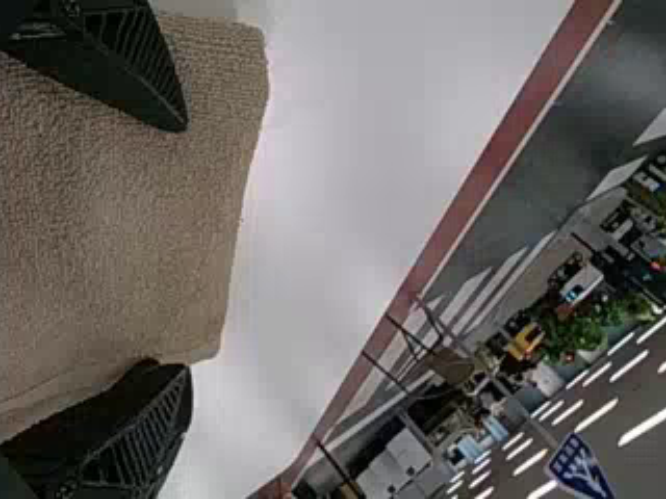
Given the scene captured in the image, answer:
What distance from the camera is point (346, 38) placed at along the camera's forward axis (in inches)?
9.24

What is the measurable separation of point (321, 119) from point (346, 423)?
18.952 ft

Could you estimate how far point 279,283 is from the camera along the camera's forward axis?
376mm

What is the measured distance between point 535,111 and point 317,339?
276.1cm

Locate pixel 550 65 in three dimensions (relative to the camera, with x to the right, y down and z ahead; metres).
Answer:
(1.230, -1.043, 2.444)

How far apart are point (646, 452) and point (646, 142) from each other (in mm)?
3949

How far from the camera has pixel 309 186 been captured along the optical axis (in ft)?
1.004

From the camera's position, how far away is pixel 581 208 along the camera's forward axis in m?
5.758

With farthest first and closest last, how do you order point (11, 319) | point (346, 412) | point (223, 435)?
1. point (346, 412)
2. point (223, 435)
3. point (11, 319)

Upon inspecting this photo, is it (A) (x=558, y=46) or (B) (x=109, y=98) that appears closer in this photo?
(B) (x=109, y=98)

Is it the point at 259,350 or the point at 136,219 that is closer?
the point at 136,219

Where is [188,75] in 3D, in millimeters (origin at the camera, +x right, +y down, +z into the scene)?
(-61, -74, 194)

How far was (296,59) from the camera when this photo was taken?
0.224 m

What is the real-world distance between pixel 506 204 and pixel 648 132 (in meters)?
3.284

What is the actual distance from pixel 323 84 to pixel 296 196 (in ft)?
0.269

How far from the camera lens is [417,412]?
8748mm

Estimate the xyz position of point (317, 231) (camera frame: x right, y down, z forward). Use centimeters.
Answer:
(-1.2, -1.4, 35.7)

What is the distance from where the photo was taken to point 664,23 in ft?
10.224

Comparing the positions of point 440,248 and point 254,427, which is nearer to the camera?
point 254,427

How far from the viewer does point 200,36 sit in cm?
18.6

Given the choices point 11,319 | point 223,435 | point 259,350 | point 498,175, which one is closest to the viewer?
point 11,319

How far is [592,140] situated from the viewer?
3.954 metres

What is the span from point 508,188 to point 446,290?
4.066 ft
